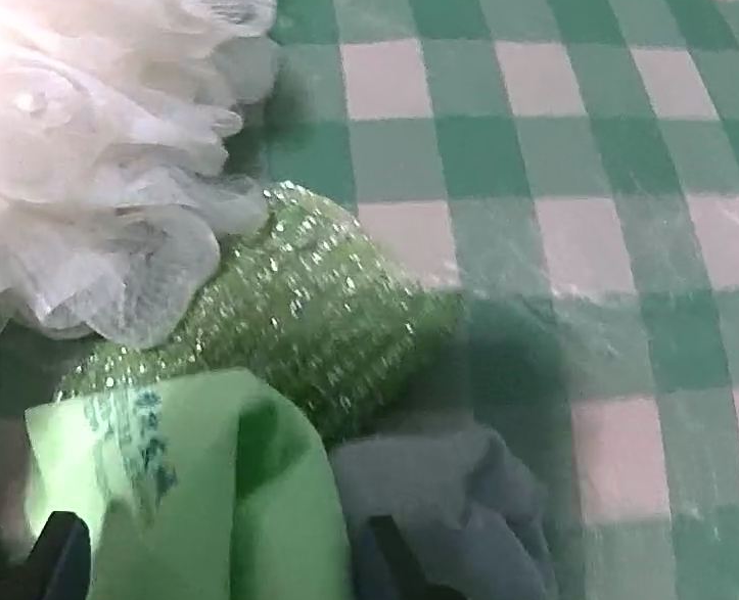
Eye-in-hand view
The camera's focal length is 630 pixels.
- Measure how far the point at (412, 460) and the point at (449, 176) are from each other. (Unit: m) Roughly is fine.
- 0.11 meters.
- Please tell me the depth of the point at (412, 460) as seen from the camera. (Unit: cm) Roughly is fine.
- 14 centimeters.
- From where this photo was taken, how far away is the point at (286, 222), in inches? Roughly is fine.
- 8 inches.
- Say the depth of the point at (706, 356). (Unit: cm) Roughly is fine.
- 19 centimeters.
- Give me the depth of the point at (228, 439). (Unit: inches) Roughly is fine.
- 5 inches.
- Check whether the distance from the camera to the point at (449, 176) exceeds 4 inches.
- Yep.
